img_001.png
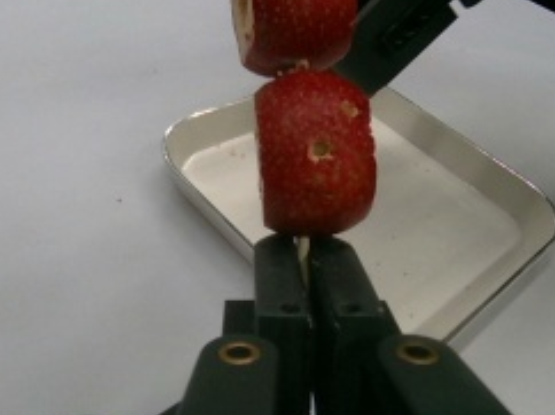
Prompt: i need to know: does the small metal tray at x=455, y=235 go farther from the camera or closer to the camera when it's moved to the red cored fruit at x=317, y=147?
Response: closer

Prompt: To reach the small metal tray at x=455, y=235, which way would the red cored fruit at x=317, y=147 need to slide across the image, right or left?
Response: right

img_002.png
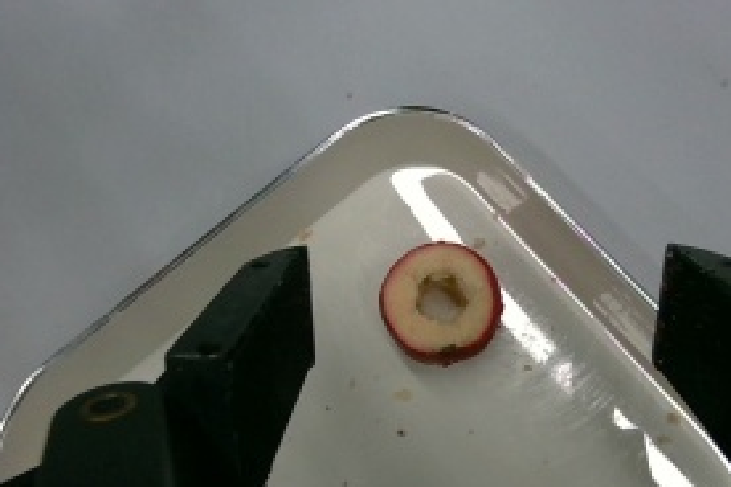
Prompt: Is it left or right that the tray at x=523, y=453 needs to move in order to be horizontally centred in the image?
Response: left

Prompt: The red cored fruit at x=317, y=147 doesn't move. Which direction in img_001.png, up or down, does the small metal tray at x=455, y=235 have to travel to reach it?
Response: up

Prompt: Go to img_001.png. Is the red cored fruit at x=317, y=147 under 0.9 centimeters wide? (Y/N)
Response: N

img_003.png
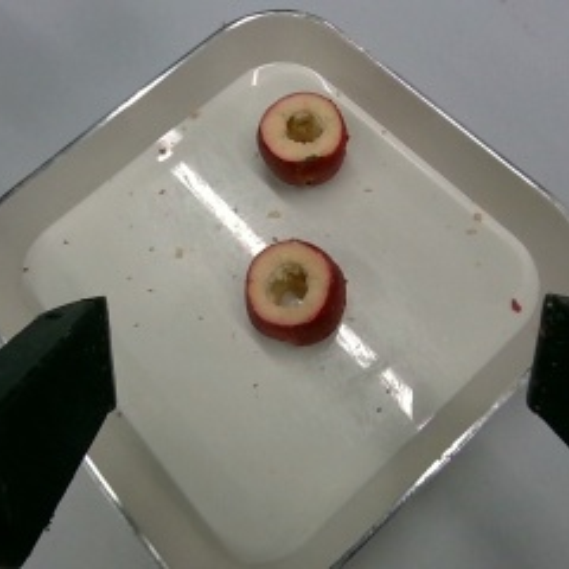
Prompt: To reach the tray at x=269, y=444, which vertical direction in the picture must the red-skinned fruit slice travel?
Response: down

